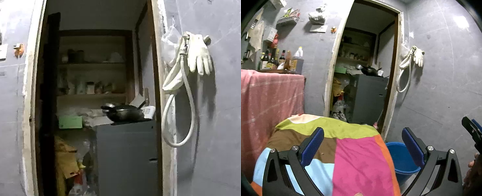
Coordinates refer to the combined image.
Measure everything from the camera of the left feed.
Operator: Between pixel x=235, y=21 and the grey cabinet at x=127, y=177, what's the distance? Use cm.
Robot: 110.9 cm
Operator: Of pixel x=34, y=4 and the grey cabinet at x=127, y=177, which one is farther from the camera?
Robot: the grey cabinet at x=127, y=177
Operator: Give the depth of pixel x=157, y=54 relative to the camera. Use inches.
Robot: 44.1 in
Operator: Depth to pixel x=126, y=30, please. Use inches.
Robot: 96.3 in
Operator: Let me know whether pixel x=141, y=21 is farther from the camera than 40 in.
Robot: yep
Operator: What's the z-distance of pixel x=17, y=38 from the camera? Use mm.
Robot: 970 mm
